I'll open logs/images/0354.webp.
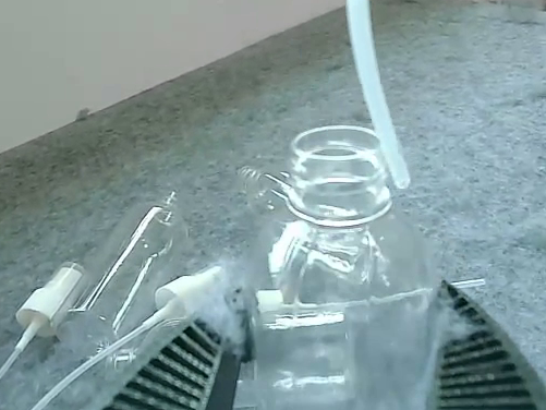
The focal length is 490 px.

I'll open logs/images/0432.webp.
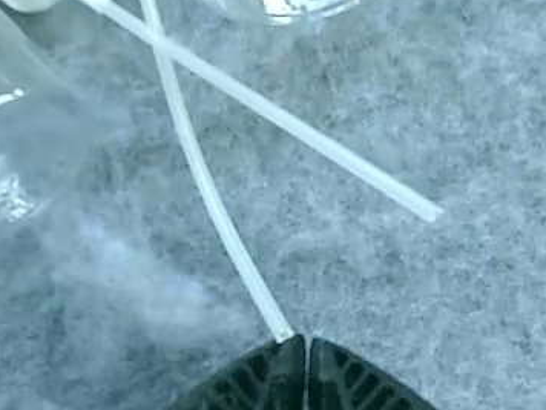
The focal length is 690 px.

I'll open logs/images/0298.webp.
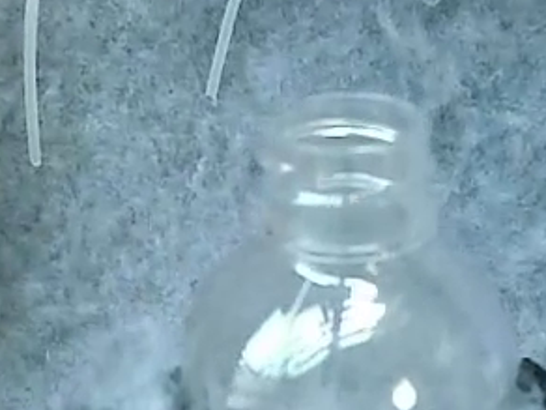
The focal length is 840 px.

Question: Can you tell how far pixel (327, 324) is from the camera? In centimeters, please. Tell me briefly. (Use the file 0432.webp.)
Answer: Maybe 14 cm.

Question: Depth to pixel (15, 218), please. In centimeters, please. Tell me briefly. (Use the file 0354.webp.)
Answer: Looks like 36 cm.

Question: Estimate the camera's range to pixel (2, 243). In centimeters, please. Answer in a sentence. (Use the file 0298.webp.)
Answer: Pixel (2, 243) sits about 24 cm away.

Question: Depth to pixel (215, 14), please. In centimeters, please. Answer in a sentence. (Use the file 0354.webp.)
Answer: Its depth is about 54 cm.

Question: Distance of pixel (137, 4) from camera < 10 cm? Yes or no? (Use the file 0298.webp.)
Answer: No

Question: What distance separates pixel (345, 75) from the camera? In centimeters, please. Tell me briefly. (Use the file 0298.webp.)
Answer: 22 cm or so.

